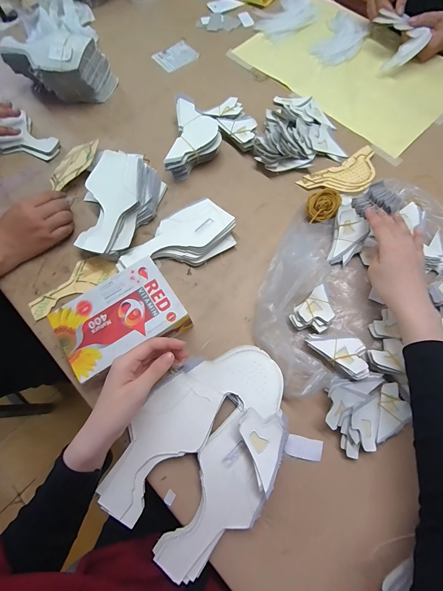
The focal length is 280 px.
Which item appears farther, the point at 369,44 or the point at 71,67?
the point at 369,44

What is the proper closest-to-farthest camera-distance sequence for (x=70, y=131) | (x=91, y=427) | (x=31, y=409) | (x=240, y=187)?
(x=91, y=427) < (x=240, y=187) < (x=70, y=131) < (x=31, y=409)

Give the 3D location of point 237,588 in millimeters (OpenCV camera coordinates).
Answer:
(18, 328, 314)

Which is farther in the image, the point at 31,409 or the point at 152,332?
the point at 31,409

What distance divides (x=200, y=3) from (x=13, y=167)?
0.588 m

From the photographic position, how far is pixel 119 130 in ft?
1.834

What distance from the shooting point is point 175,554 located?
1.041 ft

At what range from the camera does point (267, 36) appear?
0.631 metres

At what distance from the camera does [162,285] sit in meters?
0.387

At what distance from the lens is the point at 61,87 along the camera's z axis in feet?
1.819

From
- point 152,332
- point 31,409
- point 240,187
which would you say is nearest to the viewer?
point 152,332

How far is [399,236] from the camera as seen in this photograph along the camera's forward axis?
0.391 m

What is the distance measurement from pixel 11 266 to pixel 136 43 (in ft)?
1.908

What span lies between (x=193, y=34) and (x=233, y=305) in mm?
654

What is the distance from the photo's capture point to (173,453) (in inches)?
13.97

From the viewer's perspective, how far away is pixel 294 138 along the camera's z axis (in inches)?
19.83

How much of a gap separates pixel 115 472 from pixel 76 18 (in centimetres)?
89.5

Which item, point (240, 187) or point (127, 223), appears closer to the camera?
point (127, 223)

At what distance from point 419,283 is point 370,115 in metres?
0.440

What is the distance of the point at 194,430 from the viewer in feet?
1.189

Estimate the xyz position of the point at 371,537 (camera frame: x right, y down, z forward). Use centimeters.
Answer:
(17.8, 28.8, 33.4)

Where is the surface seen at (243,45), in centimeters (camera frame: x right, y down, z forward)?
(5.0, -55.8, 62.5)

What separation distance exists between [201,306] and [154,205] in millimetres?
197
